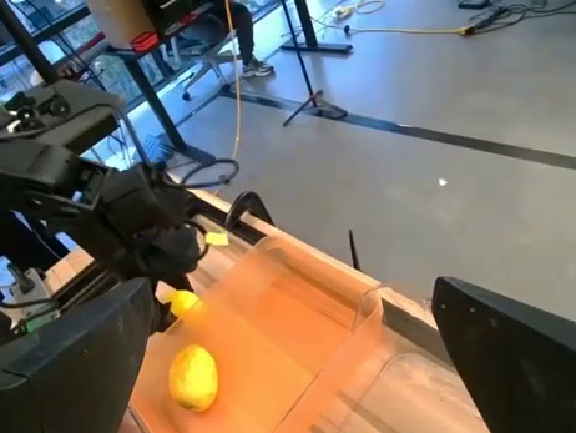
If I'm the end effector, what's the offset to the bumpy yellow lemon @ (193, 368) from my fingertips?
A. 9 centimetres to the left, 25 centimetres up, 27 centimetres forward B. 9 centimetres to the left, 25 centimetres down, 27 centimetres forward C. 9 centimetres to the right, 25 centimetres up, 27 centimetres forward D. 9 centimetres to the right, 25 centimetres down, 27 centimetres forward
B
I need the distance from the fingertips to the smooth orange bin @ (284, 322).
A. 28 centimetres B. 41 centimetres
B
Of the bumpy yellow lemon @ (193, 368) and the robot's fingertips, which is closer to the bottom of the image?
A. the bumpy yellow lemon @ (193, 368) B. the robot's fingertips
A
